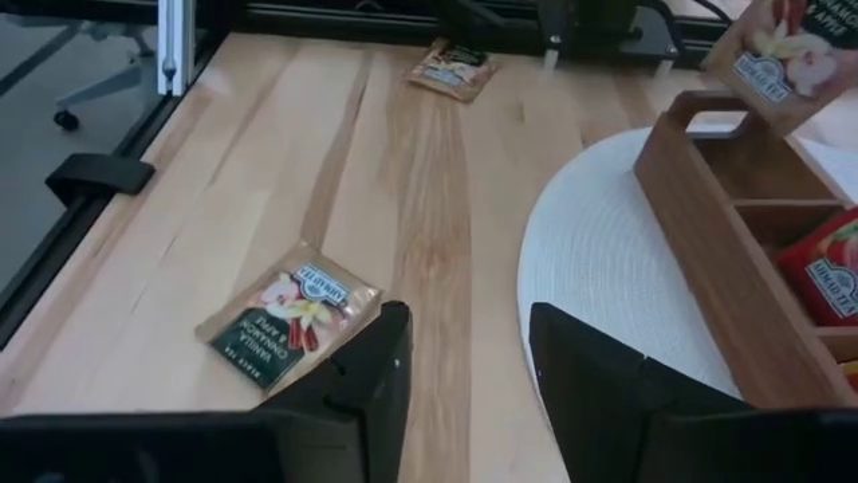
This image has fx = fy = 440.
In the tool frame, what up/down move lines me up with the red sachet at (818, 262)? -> 3.7 cm down
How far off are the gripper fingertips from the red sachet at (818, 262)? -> 24.0 cm
